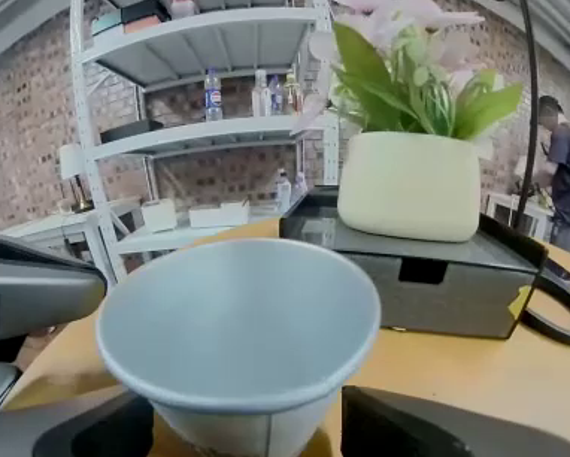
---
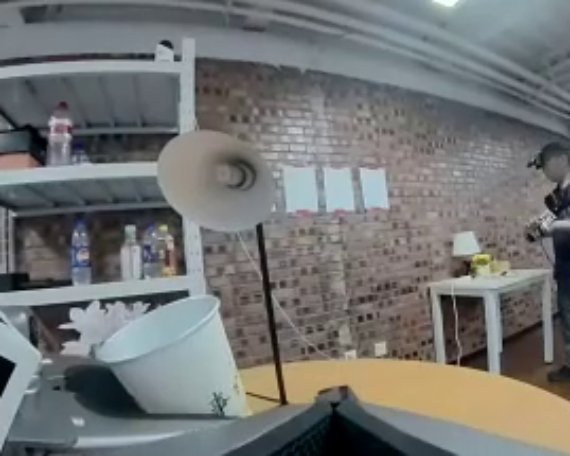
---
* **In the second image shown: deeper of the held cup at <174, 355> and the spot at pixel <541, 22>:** the spot at pixel <541, 22>
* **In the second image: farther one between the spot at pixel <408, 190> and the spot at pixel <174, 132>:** the spot at pixel <408, 190>
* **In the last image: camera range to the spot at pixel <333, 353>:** 187 cm
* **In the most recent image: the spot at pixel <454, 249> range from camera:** 214 cm
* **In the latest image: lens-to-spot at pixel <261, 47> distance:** 202 cm
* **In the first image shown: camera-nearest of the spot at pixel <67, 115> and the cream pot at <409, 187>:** the cream pot at <409, 187>
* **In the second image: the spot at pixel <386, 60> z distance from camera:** 234 cm
